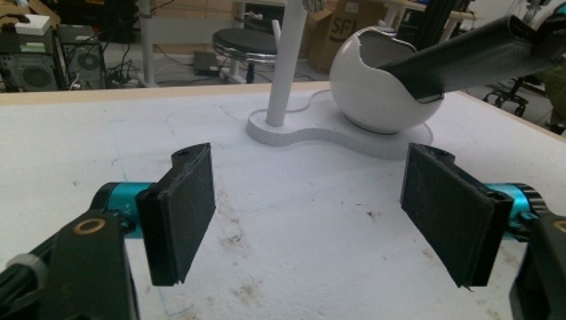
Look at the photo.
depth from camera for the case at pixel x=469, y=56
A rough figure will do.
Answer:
Estimated at 245 mm.
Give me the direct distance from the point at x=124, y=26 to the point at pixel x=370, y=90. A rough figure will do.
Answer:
~2536 mm
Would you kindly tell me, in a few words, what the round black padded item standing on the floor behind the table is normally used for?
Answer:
Sitting on
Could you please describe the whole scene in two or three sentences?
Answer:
Two black gripper fingers with teal parts are held open over a scuffed white tabletop. Beyond them is a white stand with an upright post and a rounded white container with a jagged rim, with a long dark object reaching into it from the right. In the background is a cluttered room with computer towers, cables, a stool and cardboard boxes.
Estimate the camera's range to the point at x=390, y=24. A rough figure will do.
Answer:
Maybe 2112 mm.
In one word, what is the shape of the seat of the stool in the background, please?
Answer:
Round
